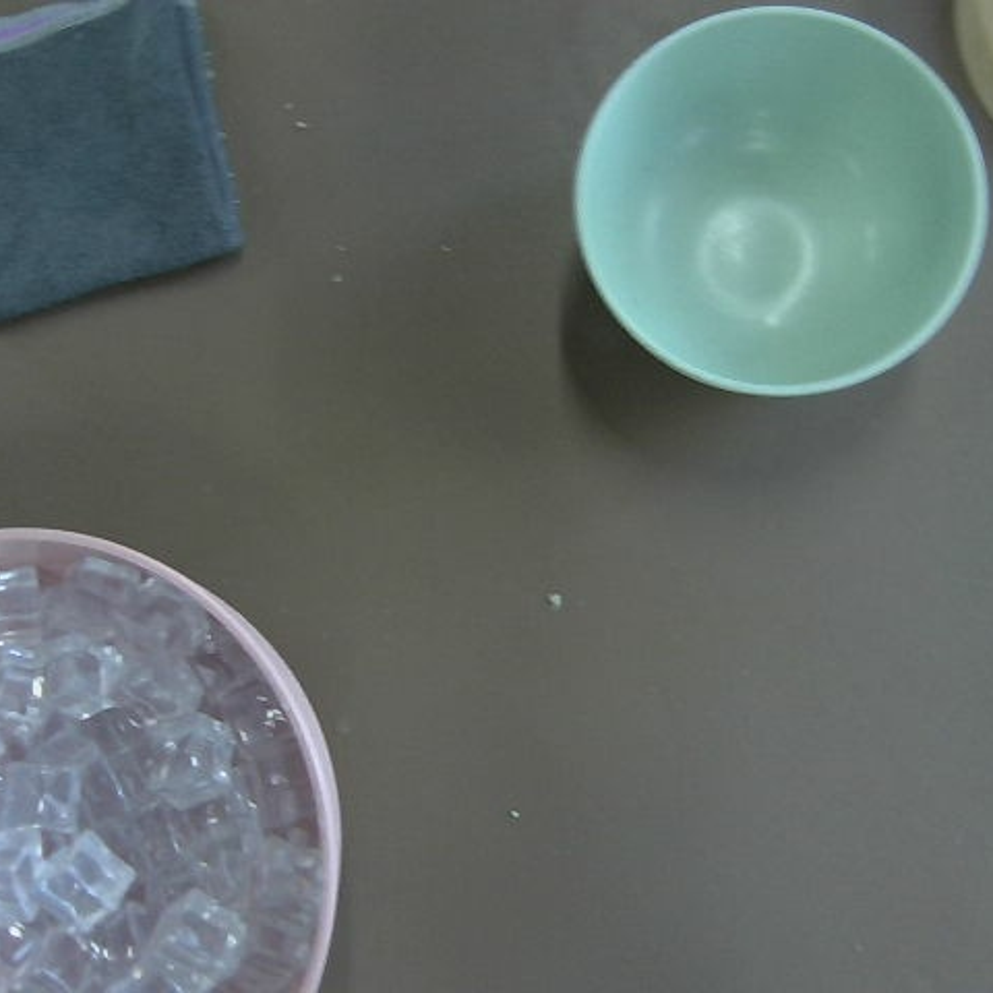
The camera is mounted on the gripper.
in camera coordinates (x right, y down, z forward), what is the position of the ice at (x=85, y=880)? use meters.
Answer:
(-0.137, 0.131, 0.323)
